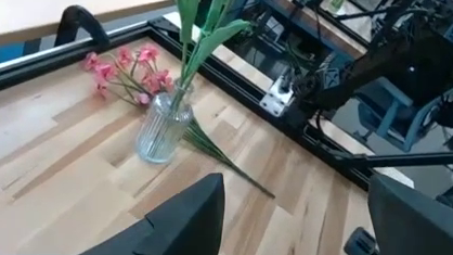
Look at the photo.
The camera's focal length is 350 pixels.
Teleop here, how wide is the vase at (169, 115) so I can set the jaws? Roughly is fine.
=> Roughly 2 inches.
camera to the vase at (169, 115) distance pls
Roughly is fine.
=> The depth is 18 inches.
